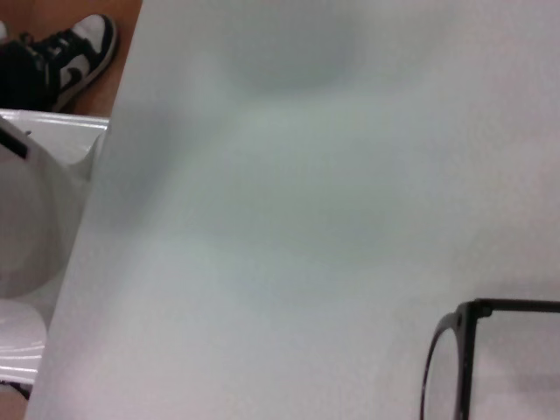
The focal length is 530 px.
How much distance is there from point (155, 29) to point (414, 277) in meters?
0.230

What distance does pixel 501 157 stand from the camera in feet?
1.014

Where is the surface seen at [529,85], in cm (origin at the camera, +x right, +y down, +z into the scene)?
(14.5, -7.5, 31.8)

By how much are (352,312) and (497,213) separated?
0.100m

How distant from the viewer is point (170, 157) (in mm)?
331

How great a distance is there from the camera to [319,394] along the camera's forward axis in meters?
0.289

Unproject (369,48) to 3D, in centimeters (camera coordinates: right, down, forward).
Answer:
(5.2, -10.2, 33.3)

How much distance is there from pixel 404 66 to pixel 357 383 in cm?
19.0

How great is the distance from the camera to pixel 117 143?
13.20 inches

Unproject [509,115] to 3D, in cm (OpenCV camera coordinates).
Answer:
(13.2, -5.6, 31.5)

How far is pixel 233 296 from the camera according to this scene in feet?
1.006

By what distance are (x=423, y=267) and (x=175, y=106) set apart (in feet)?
0.597

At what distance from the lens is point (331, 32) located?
1.114 ft

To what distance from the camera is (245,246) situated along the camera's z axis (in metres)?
0.313

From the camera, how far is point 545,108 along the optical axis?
0.315 metres

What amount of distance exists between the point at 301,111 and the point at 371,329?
0.138 m

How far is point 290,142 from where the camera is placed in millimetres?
325

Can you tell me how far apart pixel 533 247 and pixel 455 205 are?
47mm
